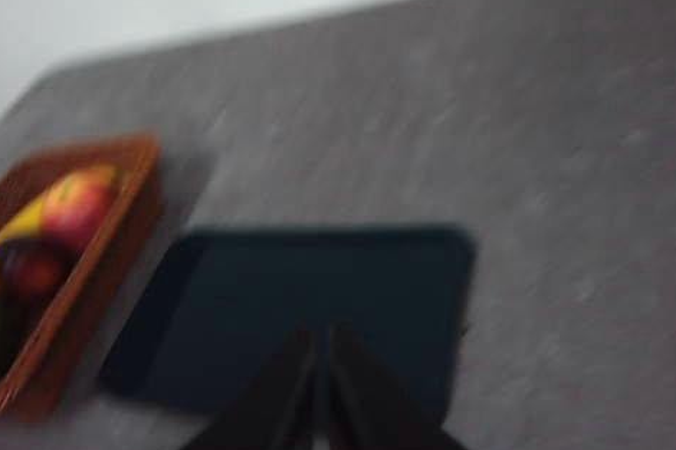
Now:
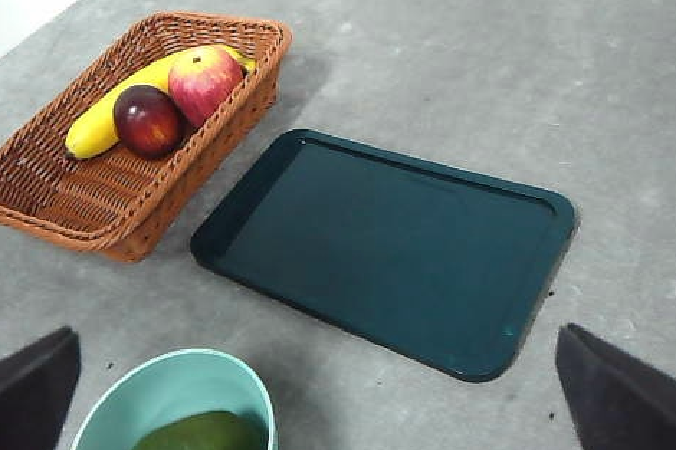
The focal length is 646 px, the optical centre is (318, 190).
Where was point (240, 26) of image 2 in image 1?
[106, 151]
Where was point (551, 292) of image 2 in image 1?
[468, 326]
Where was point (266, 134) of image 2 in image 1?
[160, 244]
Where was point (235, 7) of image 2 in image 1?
[107, 132]
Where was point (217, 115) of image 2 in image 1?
[95, 241]
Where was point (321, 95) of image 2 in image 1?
[207, 192]
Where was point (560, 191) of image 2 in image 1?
[452, 223]
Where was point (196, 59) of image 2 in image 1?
[64, 194]
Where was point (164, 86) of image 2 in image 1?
[37, 229]
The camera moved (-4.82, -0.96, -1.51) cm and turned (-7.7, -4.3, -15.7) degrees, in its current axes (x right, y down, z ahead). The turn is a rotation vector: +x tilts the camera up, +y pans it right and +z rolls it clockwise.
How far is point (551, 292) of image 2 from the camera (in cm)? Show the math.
Same point in image 1: (468, 326)
Lens distortion: small
Corrected for the turn = (468, 326) rotated by (7.7, 4.3, 15.7) degrees = (485, 282)
Shift in x = 485 - 551 = -66 px
Pixels from centre = 485 - 318 = 167 px
Depth = (focal length * move right - pixels from centre * move ahead) / shift = (646 * (-4.82) - 167 * (-1.51)) / (-66) = (-3113.72 - (-252.17)) / (-66) = -2861.55 / (-66) = 43.4 cm
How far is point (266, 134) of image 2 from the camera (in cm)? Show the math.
Same point in image 1: (160, 244)
Lens distortion: small
Corrected for the turn = (160, 244) rotated by (7.7, 4.3, 15.7) degrees = (213, 120)
Shift in x = 213 - 266 = -53 px
Pixels from centre = 213 - 318 = -105 px
Depth = (focal length * move right - pixels from centre * move ahead) / shift = (646 * (-4.82) - (-105) * (-1.51)) / (-53) = (-3113.72 - 158.55) / (-53) = -3272.27 / (-53) = 61.7 cm
